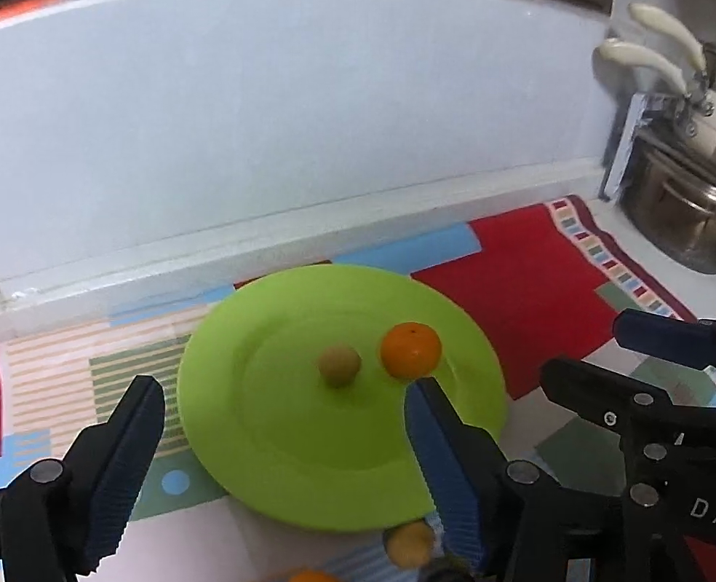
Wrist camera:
Hey, which is nearer the camera, pixel (220, 213) or pixel (360, 27)?
pixel (360, 27)
quick check: pixel (30, 394) or pixel (119, 457) closer to cam?
pixel (119, 457)
Find the depth of pixel (102, 494).
6.9 centimeters
What distance separates pixel (479, 197) from the camera?
44.1 centimeters
Report the depth value at pixel (155, 12).
20.8 centimeters
